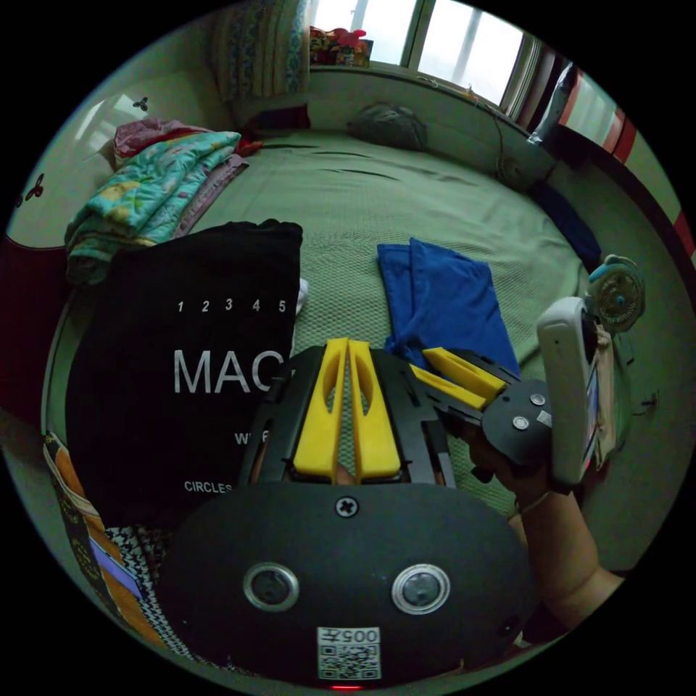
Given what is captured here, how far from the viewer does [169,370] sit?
0.496 feet

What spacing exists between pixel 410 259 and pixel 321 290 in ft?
0.538

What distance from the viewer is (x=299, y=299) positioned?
0.262 meters

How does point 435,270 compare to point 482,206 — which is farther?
point 482,206

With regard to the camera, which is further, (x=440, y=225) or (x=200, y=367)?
(x=440, y=225)

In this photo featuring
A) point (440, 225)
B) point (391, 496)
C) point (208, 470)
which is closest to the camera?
point (391, 496)

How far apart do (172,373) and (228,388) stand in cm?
6.1

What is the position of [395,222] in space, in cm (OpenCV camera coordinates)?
(10.0, -29.5, 40.0)

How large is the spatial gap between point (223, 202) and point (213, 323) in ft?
1.653

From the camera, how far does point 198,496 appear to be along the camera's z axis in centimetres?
15.2

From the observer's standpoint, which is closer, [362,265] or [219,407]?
[219,407]

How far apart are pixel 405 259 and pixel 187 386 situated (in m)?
0.360

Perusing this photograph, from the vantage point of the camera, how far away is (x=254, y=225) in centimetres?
21.4

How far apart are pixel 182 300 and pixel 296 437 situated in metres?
0.201

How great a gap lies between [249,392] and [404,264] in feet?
0.986

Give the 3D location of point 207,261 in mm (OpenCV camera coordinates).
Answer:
(-159, -102, 179)

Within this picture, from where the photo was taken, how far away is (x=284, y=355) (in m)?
0.211

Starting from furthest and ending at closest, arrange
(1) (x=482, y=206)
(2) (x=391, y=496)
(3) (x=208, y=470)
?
(1) (x=482, y=206)
(3) (x=208, y=470)
(2) (x=391, y=496)

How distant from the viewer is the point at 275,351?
20.2 cm

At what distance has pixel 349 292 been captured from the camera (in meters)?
0.308

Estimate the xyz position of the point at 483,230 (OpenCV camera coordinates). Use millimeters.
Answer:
(388, -361, 461)

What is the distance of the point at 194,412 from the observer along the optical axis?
0.160m

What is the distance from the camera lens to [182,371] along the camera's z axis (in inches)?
6.19
